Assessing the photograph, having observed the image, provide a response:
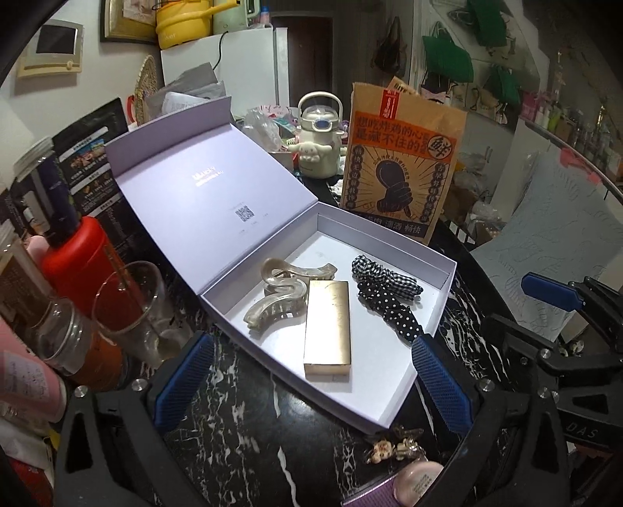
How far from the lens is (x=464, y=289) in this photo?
307 millimetres

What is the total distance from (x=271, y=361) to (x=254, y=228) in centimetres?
16.1

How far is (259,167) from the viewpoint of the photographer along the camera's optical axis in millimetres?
332

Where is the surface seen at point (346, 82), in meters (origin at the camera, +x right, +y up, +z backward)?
(0.489, 2.463, -2.532)

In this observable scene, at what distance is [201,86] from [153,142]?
26.9cm

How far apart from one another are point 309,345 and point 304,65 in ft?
12.840

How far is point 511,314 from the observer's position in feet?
0.893

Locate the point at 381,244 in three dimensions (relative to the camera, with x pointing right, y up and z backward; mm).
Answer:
(101, 27, -327)

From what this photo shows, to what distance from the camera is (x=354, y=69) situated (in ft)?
7.275

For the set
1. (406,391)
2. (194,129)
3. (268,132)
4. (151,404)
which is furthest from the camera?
(268,132)

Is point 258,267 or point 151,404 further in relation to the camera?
point 258,267

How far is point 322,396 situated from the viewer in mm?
182

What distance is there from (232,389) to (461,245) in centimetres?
42.9

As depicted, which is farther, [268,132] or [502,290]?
[502,290]

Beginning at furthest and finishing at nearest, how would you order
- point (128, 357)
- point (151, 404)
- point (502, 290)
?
point (502, 290), point (128, 357), point (151, 404)

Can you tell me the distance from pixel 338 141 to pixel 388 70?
1.855 m

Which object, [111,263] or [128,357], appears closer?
[111,263]

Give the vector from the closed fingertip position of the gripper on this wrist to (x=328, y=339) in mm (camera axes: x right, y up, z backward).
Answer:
(17, -37, -88)

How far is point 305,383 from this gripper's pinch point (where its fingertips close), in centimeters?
8.0

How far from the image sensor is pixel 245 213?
0.293 metres

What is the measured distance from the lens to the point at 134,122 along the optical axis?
38.7 cm

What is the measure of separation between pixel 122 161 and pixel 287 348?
1.080ft

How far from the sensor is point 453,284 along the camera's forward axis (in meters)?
0.314

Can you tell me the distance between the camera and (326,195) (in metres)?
0.474

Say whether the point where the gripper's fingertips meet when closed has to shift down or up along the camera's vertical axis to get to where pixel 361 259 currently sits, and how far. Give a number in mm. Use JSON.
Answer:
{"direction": "up", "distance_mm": 41}

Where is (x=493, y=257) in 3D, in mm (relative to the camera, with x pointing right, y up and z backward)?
(632, 21, -650)

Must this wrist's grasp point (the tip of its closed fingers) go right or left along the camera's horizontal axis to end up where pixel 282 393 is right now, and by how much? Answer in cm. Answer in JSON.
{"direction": "left", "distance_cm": 2.9}
